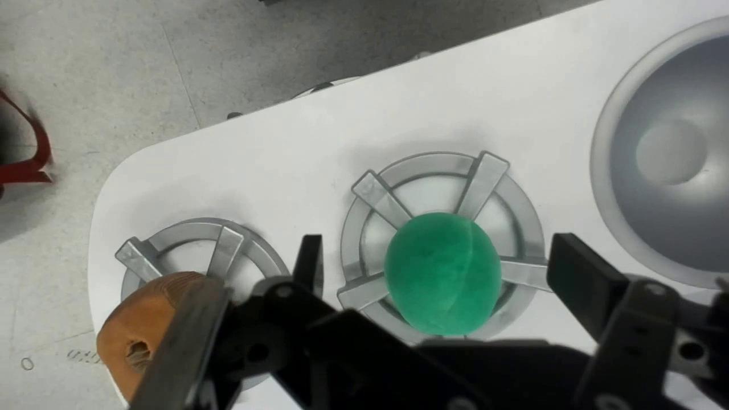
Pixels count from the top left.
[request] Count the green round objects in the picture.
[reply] There is one green round object.
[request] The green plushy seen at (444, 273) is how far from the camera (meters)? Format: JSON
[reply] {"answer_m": 0.217}
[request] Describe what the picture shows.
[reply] A black gripper is over a white table with a green round object and an orange-brown object on grey ring-shaped stands, next to a grey bowl, with a speckled floor beyond the table.
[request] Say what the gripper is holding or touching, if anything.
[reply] The gripper doesn't appear to be holding anything; its open jaws are on either side of a green round object.
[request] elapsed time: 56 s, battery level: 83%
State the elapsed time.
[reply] 56 s
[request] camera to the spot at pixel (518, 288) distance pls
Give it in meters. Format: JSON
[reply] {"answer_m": 0.286}
